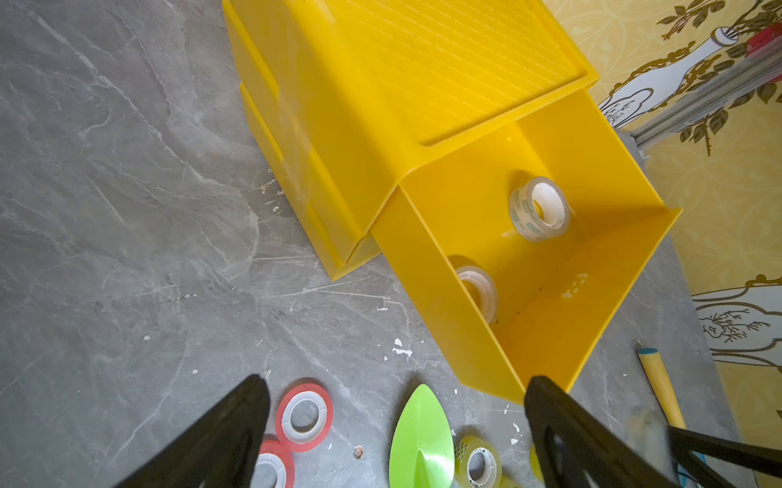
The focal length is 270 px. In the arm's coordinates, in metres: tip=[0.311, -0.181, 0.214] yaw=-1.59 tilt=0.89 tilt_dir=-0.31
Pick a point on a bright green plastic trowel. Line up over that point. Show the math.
Bright green plastic trowel: at (422, 446)
Going straight down, the gripper lands at: (325, 364)
Gap right in the image ≈ 0.104 m
Gap up in the image ≈ -0.075 m
Image right, in the arm's axes = (cos(yaw), sin(yaw)) = (cos(-1.59), sin(-1.59)) = (-0.019, -1.000)
Image up, in the arm's axes = (-sin(yaw), cos(yaw)) = (1.000, -0.019)
Move = gap right × image right + gap up × image up = 0.104 × (-0.019, -1.000) + (-0.075) × (1.000, -0.019) = (-0.077, -0.103) m
New position = tip + move = (0.311, -0.181) + (-0.077, -0.103) = (0.234, -0.284) m
Distance to move = √((-0.077)² + (-0.103)²) = 0.129 m
Lined up before the move (within 0.02 m)? 0.129 ≥ 0.02, so no
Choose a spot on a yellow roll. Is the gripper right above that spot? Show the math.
Yellow roll: at (471, 448)
Going straight down, the gripper lands at: (325, 364)
Gap right in the image ≈ 0.153 m
Gap up in the image ≈ -0.077 m
Image right, in the arm's axes = (cos(yaw), sin(yaw)) = (cos(-1.59), sin(-1.59)) = (-0.019, -1.000)
Image up, in the arm's axes = (-sin(yaw), cos(yaw)) = (1.000, -0.019)
Move = gap right × image right + gap up × image up = 0.153 × (-0.019, -1.000) + (-0.077) × (1.000, -0.019) = (-0.080, -0.152) m
New position = tip + move = (0.311, -0.181) + (-0.080, -0.152) = (0.231, -0.333) m
Distance to move = √((-0.080)² + (-0.152)²) = 0.172 m
Lined up (within 0.02 m)? 0.172 ≥ 0.02, so no
